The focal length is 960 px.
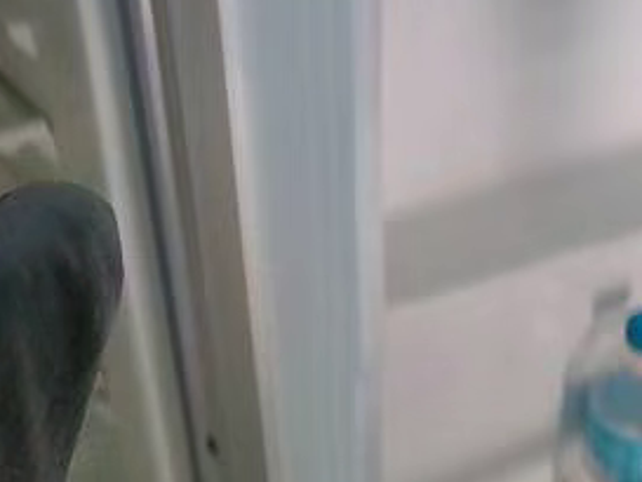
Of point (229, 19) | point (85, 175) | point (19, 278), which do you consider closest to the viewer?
point (19, 278)

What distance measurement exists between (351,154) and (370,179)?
15 mm

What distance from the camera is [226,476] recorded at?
564mm

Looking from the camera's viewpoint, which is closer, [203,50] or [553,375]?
[203,50]

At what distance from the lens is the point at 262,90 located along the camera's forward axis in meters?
0.41

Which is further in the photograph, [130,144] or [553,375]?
[553,375]

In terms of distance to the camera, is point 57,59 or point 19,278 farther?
point 57,59

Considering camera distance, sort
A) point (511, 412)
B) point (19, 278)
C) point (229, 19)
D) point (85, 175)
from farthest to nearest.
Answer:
point (511, 412), point (85, 175), point (229, 19), point (19, 278)

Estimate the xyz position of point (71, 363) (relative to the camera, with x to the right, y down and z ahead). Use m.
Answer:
(-0.023, 0.011, 0.091)

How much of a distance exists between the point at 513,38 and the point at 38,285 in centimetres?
41.4

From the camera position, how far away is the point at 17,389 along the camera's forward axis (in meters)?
0.08

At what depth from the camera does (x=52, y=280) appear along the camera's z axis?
0.09m

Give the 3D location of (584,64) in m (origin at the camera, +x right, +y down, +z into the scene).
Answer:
(0.138, -0.092, 0.493)

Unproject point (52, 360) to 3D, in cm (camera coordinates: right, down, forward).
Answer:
(-2.3, 1.0, 8.5)

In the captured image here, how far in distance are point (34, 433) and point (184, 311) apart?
0.42m

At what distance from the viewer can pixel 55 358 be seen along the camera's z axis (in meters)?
0.09

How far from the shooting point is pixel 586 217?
48.8 cm

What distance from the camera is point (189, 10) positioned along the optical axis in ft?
1.40

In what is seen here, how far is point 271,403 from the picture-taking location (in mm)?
538

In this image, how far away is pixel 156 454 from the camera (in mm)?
535

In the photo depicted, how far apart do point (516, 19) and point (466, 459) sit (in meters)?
0.30

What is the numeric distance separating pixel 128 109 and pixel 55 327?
1.195 ft

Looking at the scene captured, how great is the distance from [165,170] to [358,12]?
0.475 feet
